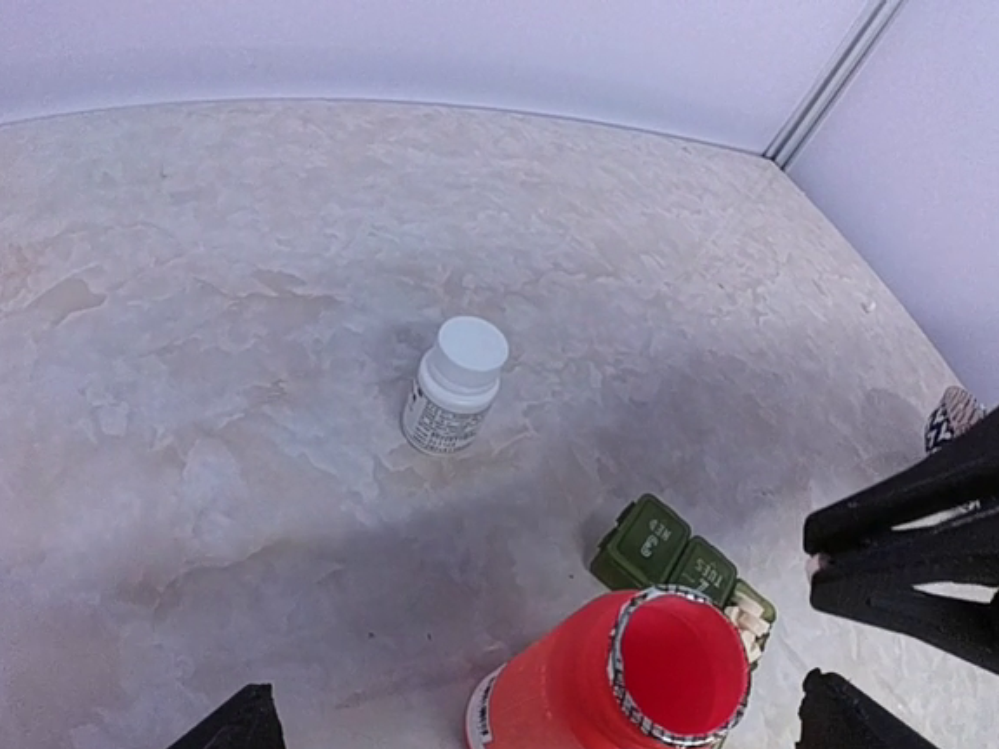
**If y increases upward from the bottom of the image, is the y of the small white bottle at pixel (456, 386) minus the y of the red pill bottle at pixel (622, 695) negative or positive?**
positive

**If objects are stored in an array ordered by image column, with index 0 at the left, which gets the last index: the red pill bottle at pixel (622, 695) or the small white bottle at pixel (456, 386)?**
the red pill bottle

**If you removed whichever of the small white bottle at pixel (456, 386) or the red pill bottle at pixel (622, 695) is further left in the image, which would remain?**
the red pill bottle

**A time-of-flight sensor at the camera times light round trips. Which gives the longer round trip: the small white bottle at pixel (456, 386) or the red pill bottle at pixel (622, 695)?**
the small white bottle

